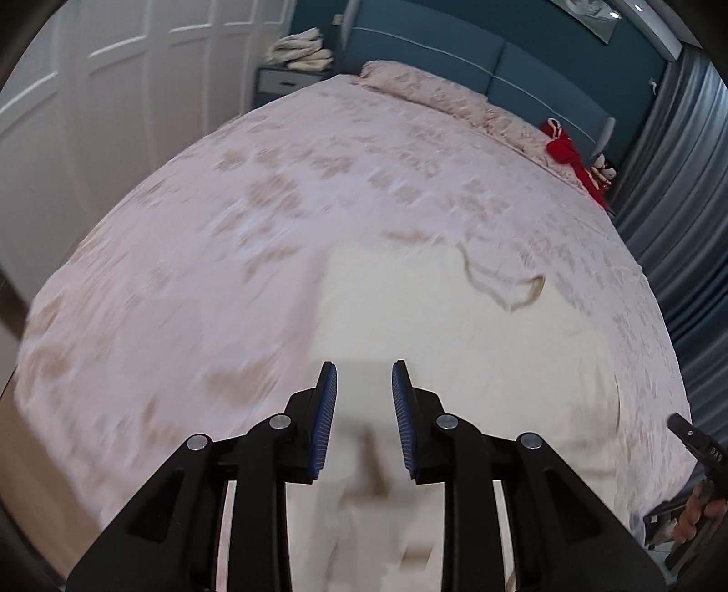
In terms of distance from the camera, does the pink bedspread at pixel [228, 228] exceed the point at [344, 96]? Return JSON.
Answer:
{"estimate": false}
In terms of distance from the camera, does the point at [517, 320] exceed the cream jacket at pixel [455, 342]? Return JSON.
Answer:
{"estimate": true}
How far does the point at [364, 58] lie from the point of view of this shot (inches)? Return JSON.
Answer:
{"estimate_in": 47.9}
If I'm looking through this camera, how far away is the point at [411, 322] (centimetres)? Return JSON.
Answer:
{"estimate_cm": 30.4}
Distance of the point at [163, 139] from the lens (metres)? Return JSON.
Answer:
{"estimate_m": 0.845}
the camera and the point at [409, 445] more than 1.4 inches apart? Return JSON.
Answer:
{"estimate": true}
